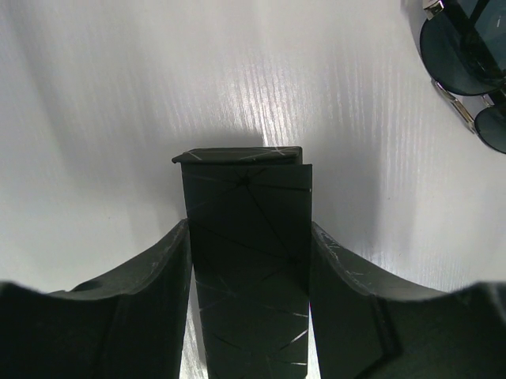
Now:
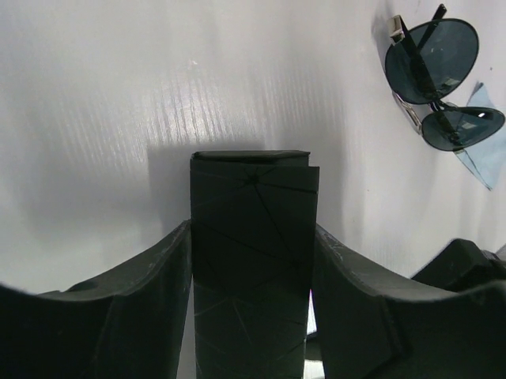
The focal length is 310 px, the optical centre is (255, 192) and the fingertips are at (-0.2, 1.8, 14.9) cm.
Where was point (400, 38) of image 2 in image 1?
[439, 8]
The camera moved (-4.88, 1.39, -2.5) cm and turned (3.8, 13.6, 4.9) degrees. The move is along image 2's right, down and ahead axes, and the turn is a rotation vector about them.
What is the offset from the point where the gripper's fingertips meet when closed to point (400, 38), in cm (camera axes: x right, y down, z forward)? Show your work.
Same point in image 1: (439, 8)
Lens distortion: small
With the camera's turn undone = (439, 8) rotated by (-3.8, -13.6, -4.9) degrees = (333, 40)
Parallax in x = 333 - 400 = -67 px
Pixels from centre = 333 - 255 = 78 px
Depth = (focal length * move right - pixels from centre * move ahead) / parallax = (310 * (-4.88) - 78 * (-2.5)) / (-67) = (-1512.8 - (-195)) / (-67) = -1317.8 / (-67) = 19.7 cm
Right of the camera = (x - centre x) * depth / focal length = (400 - 255) * 19.7 / 310 = 9.2 cm
Down from the camera = (y - centre y) * depth / focal length = (38 - 192) * 19.7 / 310 = -9.8 cm
From the fingertips = (right, down, depth) - fingertips = (9.2, -9.8, 19.7) - (-0.2, 1.8, 14.9) = (9.4, -11.6, 4.8) cm
Between the fingers? no
